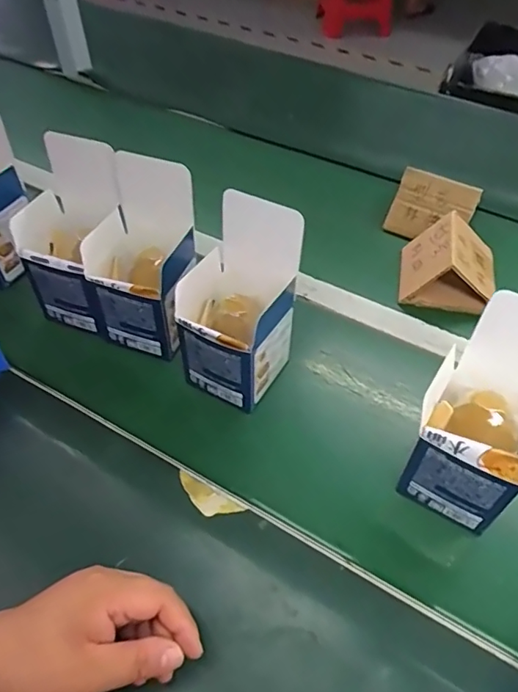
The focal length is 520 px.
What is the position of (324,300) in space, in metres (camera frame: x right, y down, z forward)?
(0.080, -0.056, 0.631)

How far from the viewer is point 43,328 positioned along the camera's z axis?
0.601 meters

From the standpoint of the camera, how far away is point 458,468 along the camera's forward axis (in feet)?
1.308

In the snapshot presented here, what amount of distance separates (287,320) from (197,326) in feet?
0.290

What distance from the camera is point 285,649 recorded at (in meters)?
0.380

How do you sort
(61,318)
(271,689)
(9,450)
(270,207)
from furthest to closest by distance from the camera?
1. (61,318)
2. (9,450)
3. (270,207)
4. (271,689)

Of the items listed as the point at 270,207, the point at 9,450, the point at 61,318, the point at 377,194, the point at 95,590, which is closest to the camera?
the point at 95,590

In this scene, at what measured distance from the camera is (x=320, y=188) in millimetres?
1021

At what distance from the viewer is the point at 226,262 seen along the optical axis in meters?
0.516

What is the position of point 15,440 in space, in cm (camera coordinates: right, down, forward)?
(-24.6, 9.6, 52.5)

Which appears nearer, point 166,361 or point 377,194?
point 166,361

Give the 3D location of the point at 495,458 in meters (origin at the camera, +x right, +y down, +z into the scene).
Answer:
(0.179, 0.085, 0.387)

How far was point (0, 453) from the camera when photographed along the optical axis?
1.726ft

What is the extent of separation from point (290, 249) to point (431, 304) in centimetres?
24.7

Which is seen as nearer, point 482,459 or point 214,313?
point 482,459

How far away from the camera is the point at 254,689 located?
366mm

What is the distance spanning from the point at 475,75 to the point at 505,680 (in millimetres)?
2565

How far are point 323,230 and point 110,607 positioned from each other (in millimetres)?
894

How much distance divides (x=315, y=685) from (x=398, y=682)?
6.1cm

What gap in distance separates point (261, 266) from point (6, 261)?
0.320 meters

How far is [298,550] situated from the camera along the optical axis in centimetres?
42.7

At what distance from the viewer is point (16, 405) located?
52.0cm

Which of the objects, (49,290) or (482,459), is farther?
(49,290)
